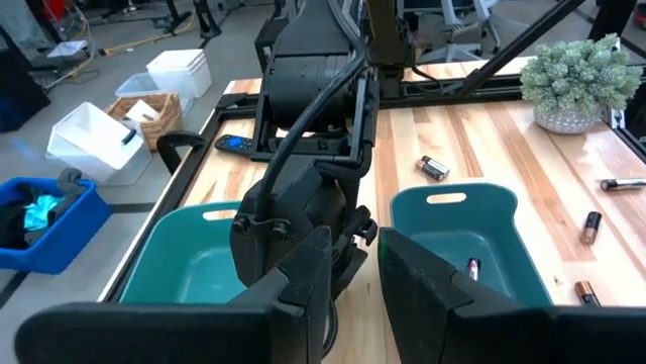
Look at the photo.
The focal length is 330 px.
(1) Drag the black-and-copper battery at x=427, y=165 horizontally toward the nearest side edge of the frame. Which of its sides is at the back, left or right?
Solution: left
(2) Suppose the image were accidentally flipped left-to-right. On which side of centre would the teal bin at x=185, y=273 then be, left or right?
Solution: right
